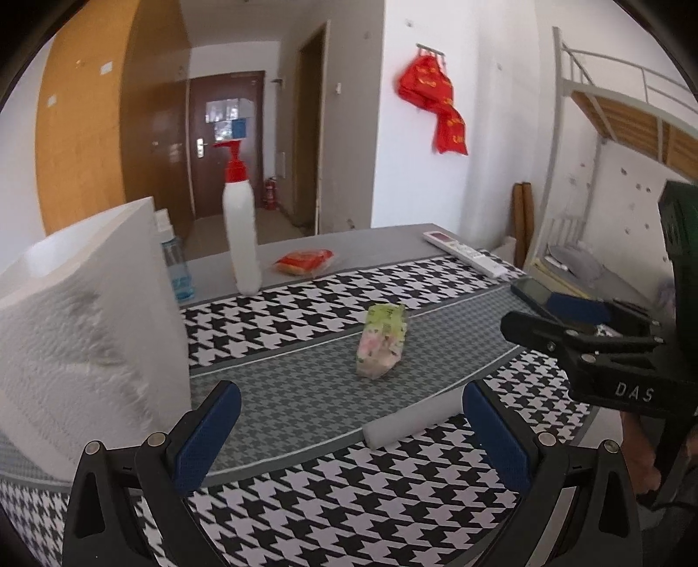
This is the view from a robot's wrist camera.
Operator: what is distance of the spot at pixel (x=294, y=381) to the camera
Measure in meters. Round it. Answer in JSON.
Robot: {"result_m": 0.23}
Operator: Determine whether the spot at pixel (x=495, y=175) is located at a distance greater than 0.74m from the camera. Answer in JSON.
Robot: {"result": true}
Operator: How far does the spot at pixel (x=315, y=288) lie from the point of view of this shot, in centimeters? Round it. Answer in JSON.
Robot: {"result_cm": 35}
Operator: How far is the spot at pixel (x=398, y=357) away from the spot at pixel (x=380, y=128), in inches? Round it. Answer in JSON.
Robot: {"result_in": 50}
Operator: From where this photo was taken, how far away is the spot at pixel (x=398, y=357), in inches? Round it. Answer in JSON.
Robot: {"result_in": 9}
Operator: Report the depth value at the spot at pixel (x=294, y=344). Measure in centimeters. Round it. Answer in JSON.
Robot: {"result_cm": 26}
